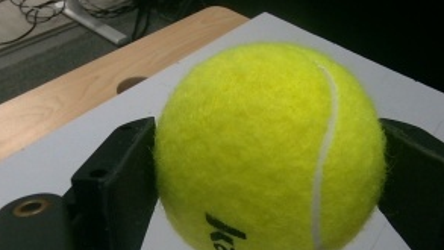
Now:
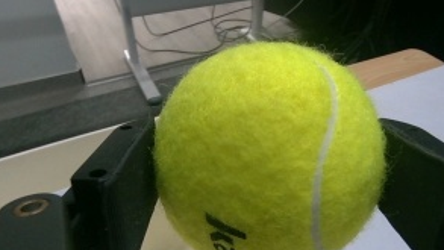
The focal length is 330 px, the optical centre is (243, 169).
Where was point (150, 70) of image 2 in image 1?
out of view
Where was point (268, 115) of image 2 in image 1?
moved
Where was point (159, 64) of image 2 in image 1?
out of view
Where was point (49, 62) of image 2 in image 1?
out of view
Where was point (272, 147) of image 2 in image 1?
moved
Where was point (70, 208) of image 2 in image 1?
on the gripper
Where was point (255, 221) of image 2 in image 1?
moved
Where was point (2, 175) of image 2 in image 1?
out of view
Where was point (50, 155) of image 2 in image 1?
out of view
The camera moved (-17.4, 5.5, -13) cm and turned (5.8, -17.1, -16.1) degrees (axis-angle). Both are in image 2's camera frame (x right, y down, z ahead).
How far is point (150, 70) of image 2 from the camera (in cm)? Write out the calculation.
In image 1: out of view, so can't triangulate
Depth ≈ 182.4 cm
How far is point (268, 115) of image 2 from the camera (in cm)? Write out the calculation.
In image 1: it moved, so can't triangulate
Depth ≈ 7.9 cm
